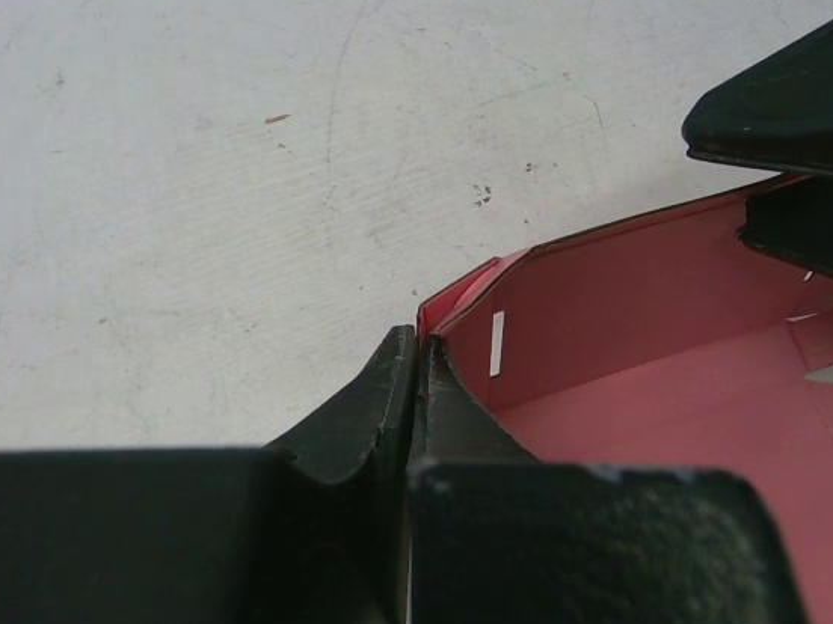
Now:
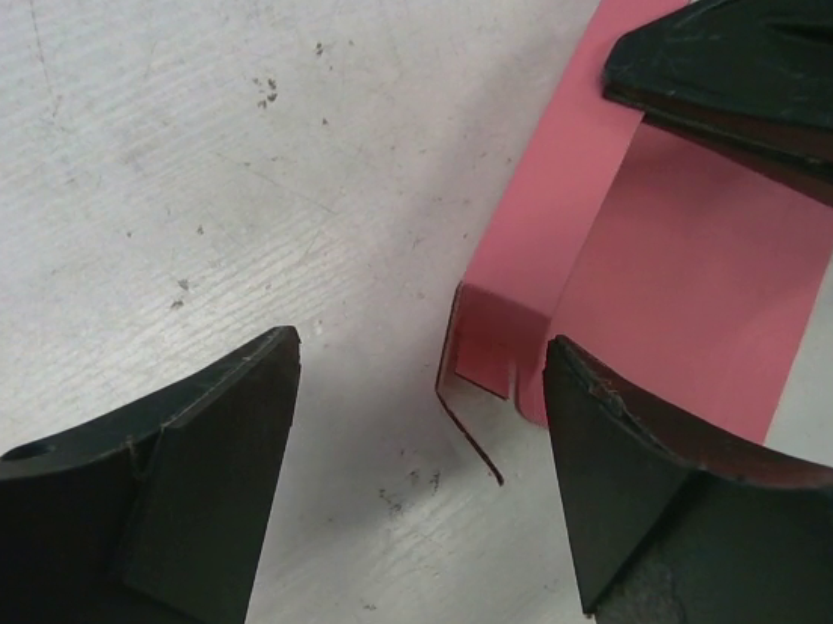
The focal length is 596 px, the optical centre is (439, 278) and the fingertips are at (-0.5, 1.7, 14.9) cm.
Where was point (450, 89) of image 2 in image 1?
[634, 204]
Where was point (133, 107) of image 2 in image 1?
[382, 198]
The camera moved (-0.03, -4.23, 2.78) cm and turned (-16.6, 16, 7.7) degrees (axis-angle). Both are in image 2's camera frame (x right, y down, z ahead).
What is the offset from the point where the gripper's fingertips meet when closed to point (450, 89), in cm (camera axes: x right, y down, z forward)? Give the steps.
Match in image 1: (634, 204)
Lens distortion: small
Corrected for the turn = (634, 204) rotated by (16.6, -16, -7.7) degrees = (445, 9)
Disparity in y = 9 - 89 = -80 px
Pixels from centre = 9 - 278 = -269 px
Depth = (focal length × move down - pixels from centre × move ahead) / disparity = (596 × (-4.23) - (-269) × 2.78) / (-80) = (-2521.08 - (-747.82)) / (-80) = -1773.26 / (-80) = 22.2 cm
Right of the camera = (x - centre x) × depth / focal length = (450 - 439) × 22.2 / 596 = 0.4 cm
Down from the camera = (y - centre y) × depth / focal length = (89 - 278) × 22.2 / 596 = -7.0 cm
Offset = (right, down, depth) - fingertips = (0.4, -7.0, 22.2) - (-0.5, 1.7, 14.9) = (0.9, -8.7, 7.3) cm
Is that point where the fingertips would close? no
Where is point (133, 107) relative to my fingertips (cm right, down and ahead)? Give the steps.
Match in image 1: (382, 198)
Lens distortion: small
Corrected for the turn = (382, 198) rotated by (16.6, -16, -7.7) degrees = (165, 18)
Disparity in y = 18 - 107 = -89 px
Pixels from centre = 18 - 278 = -260 px
Depth = (focal length × move down - pixels from centre × move ahead) / disparity = (596 × (-4.23) - (-260) × 2.78) / (-89) = (-2521.08 - (-722.8)) / (-89) = -1798.28 / (-89) = 20.2 cm
Right of the camera ≈ -10.5 cm
Down from the camera ≈ -5.9 cm
Offset = (right, down, depth) - fingertips = (-10.5, -5.9, 20.2) - (-0.5, 1.7, 14.9) = (-10.0, -7.6, 5.3) cm
Is that point where the fingertips would close? no
